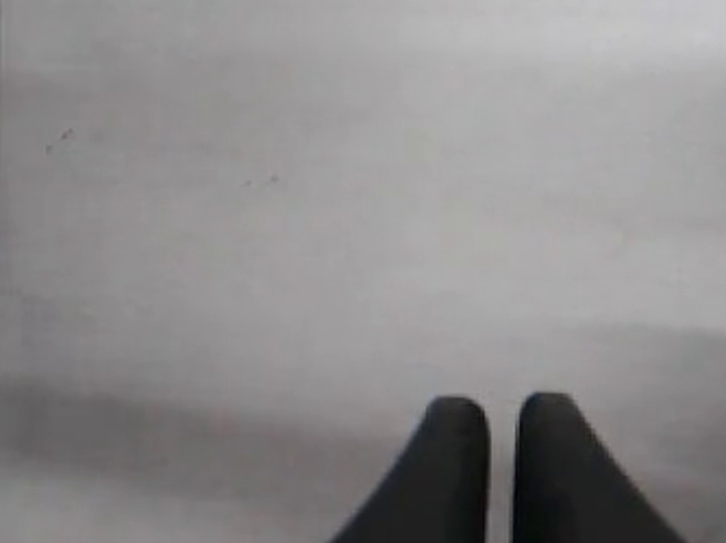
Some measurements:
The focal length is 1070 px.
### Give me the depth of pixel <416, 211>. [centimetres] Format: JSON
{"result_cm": 19.4}

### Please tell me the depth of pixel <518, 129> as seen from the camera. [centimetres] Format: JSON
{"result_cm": 18.3}

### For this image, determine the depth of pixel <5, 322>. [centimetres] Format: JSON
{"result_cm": 23.9}

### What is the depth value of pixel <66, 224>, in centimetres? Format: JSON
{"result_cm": 22.8}

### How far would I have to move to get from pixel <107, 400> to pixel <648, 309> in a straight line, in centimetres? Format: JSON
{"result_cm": 11.5}

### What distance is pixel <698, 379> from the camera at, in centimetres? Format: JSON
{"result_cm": 17.6}

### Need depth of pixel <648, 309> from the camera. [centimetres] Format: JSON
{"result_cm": 17.8}

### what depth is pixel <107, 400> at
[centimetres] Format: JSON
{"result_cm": 23.0}

